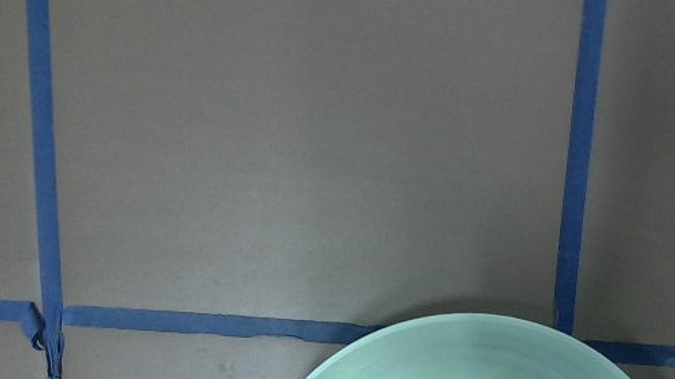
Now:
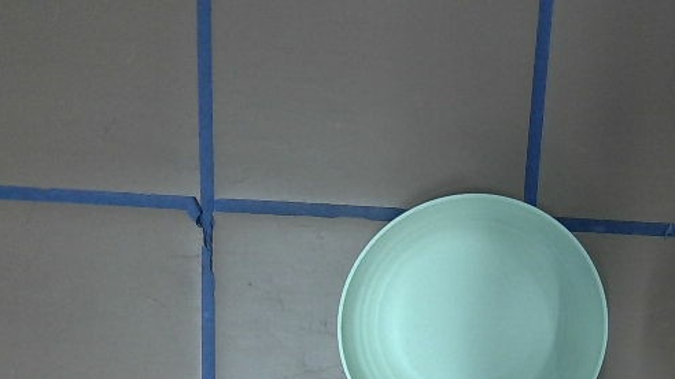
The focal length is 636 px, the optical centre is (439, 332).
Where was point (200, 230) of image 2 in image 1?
[43, 353]
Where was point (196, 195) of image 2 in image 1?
[36, 300]
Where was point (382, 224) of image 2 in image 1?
[323, 352]
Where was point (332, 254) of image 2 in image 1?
out of view
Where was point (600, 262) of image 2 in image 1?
out of view
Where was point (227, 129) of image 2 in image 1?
[79, 200]
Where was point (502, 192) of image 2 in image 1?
[518, 302]
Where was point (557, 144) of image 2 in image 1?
[609, 227]
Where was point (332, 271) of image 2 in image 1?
out of view
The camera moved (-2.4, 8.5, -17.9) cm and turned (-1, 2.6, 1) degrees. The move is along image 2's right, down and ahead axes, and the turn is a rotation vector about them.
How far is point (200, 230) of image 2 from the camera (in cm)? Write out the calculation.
In image 1: (43, 353)
Lens distortion: small
Corrected for the turn = (43, 353) rotated by (1, -2.6, -1) degrees = (2, 350)
Disparity in x = 2 - 200 = -198 px
Pixels from centre = 2 - 439 = -437 px
Depth = (focal length * move right - pixels from centre * move ahead) / disparity = (636 * (-2.4) - (-437) * (-17.9)) / (-198) = (-1526.4 - 7822.3) / (-198) = -9348.7 / (-198) = 47.2 cm
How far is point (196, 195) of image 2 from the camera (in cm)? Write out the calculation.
In image 1: (36, 300)
Lens distortion: small
Corrected for the turn = (36, 300) rotated by (1, -2.6, -1) degrees = (-7, 295)
Disparity in x = -7 - 196 = -203 px
Pixels from centre = -7 - 439 = -446 px
Depth = (focal length * move right - pixels from centre * move ahead) / disparity = (636 * (-2.4) - (-446) * (-17.9)) / (-203) = (-1526.4 - 7983.4) / (-203) = -9509.8 / (-203) = 46.8 cm
